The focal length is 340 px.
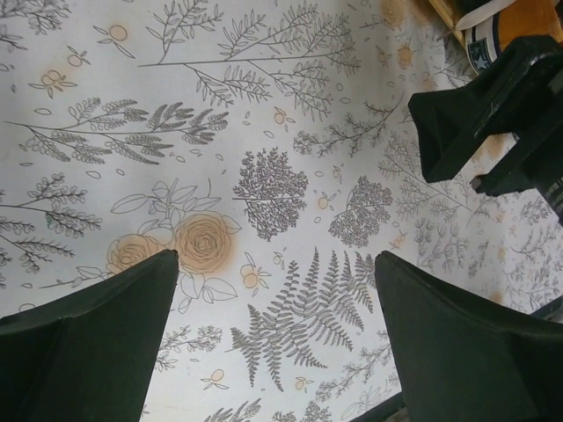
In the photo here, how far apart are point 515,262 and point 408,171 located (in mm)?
250

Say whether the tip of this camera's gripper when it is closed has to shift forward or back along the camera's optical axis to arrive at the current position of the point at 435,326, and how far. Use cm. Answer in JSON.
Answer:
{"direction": "back", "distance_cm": 5.7}

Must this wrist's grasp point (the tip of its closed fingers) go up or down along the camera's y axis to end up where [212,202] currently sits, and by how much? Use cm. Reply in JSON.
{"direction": "up", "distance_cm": 2.7}

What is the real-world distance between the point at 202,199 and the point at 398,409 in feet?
0.996

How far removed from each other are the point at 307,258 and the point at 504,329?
196mm

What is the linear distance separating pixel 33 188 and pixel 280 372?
0.653ft

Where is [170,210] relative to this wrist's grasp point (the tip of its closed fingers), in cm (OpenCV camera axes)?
(-6.4, -2.2, 5.4)

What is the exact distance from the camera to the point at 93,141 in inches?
7.07

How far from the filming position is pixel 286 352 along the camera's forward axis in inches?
10.13

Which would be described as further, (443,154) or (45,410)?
(443,154)

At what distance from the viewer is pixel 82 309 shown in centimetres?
8.3

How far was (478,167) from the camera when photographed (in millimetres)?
378

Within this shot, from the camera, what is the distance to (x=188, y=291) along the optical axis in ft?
0.700

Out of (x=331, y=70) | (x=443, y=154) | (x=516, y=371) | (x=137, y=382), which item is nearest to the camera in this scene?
(x=516, y=371)

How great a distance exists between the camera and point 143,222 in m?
0.196

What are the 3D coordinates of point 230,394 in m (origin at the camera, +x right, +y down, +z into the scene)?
(-0.036, 0.124, 0.235)

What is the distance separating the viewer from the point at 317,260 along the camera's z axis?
26.6cm

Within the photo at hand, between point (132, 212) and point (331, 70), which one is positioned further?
point (331, 70)

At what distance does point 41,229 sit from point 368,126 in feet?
0.779

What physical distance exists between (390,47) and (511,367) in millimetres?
290

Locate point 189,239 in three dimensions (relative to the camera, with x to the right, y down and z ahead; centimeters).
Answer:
(-5.8, 1.5, 21.1)

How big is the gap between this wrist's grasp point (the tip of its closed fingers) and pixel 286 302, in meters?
0.114

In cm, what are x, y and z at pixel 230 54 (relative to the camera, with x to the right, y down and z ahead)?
(-3.4, -10.2, 21.5)

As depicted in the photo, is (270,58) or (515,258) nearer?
(270,58)

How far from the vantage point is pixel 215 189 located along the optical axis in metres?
0.218

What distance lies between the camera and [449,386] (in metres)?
0.085

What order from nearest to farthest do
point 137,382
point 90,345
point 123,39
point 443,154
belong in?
point 90,345, point 137,382, point 123,39, point 443,154
